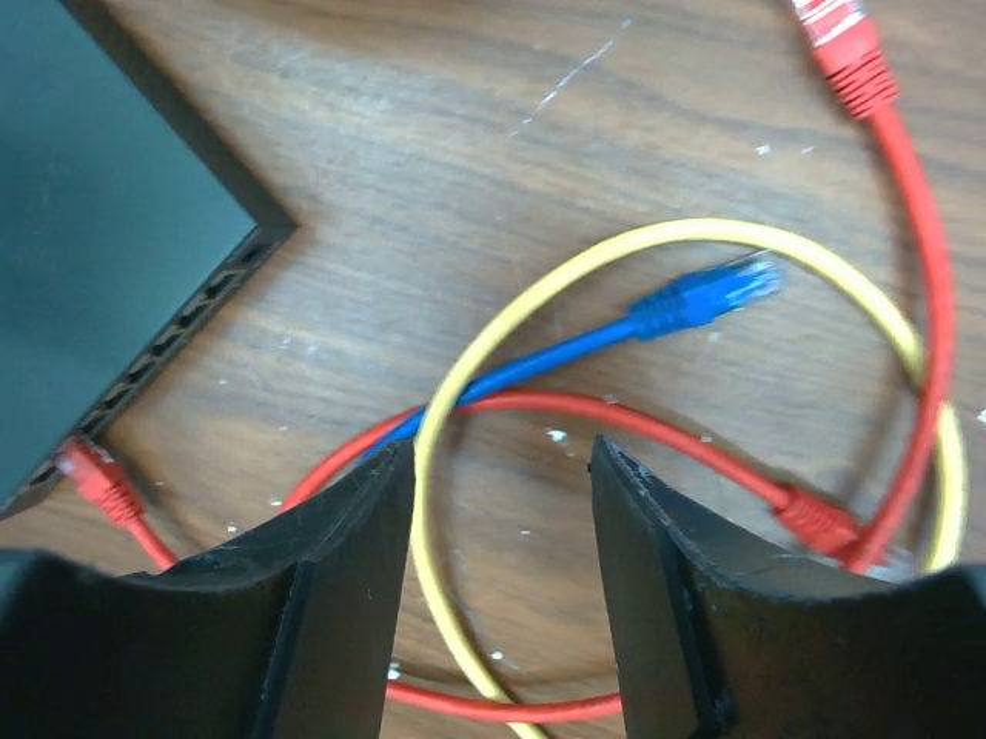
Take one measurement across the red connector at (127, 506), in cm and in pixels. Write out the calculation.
Physical span ≈ 5.5 cm
Edge pixels: (65, 444), (170, 550)
Span in the image = sqrt((170 - 65)^2 + (550 - 444)^2) = 149 px
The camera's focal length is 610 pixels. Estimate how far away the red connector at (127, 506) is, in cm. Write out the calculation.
Distance = focal length * physical span / span in the image = 610 * 5.5 / 149 = 22.5 cm
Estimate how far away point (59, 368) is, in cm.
19.2
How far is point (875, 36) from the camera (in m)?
0.161
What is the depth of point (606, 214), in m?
0.181
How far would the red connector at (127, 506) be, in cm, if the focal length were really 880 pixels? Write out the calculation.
Distance = focal length * physical span / span in the image = 880 * 5.5 / 149 = 32.5 cm
